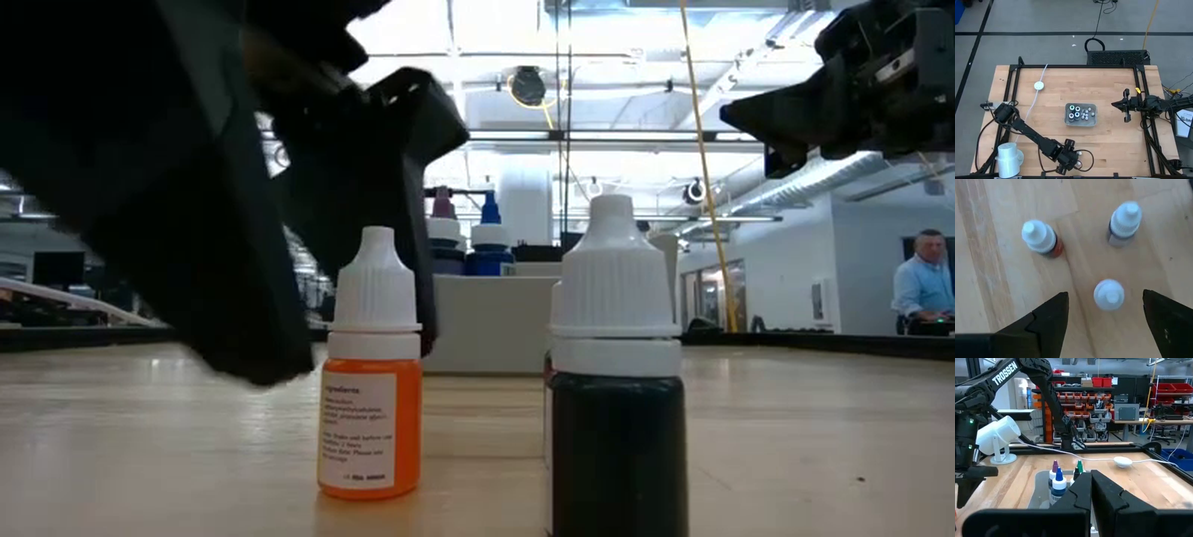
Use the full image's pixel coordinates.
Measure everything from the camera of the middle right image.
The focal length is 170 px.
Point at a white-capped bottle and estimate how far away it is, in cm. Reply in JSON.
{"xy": [1108, 295], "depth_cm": 8.4}
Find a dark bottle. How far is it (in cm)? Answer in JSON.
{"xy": [1124, 223], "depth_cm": 9.2}
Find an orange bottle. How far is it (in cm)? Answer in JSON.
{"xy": [1041, 238], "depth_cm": 9.3}
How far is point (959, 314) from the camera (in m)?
0.130
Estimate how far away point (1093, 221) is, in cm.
13.4
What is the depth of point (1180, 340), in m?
0.070
